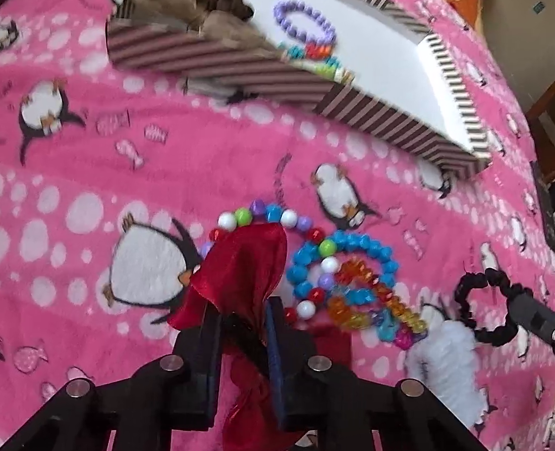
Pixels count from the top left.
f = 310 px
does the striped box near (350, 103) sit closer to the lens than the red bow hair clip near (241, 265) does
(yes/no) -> no
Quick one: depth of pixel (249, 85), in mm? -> 186 mm
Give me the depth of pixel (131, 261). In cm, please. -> 13.2 cm
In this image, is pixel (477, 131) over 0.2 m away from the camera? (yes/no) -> yes
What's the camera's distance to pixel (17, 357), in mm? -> 93 mm
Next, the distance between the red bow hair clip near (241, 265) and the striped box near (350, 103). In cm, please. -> 14.2 cm
